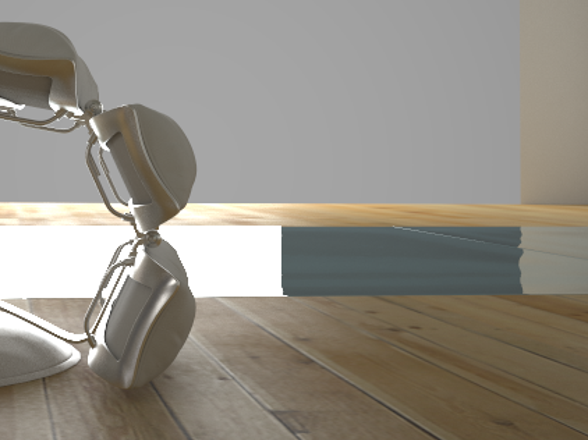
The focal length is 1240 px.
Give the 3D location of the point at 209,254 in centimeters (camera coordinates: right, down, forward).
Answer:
(-22, 9, 327)

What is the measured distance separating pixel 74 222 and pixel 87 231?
0.70 metres

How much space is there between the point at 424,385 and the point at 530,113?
21.5ft

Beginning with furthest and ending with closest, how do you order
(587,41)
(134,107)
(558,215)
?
(587,41), (558,215), (134,107)

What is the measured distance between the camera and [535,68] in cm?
774

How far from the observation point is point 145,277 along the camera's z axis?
1.27m

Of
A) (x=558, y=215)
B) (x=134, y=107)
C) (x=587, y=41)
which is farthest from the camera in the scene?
(x=587, y=41)

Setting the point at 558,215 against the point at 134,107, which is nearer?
the point at 134,107

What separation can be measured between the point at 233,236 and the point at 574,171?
4222 millimetres

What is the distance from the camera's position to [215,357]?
155cm

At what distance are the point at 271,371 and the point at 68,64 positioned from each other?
1.49 feet

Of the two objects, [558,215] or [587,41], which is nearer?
[558,215]

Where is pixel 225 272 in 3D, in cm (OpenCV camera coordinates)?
(-15, 11, 274)

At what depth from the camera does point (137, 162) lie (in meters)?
1.24

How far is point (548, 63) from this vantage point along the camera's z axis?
776cm

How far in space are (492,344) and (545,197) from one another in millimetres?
6218

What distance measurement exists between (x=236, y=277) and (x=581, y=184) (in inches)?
219

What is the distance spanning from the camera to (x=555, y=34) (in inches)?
305

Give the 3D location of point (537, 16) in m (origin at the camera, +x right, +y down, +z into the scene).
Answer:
(1.50, -1.27, 7.73)

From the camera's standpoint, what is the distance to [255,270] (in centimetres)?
279

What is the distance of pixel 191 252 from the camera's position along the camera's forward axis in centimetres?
331

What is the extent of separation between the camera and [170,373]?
1.42m
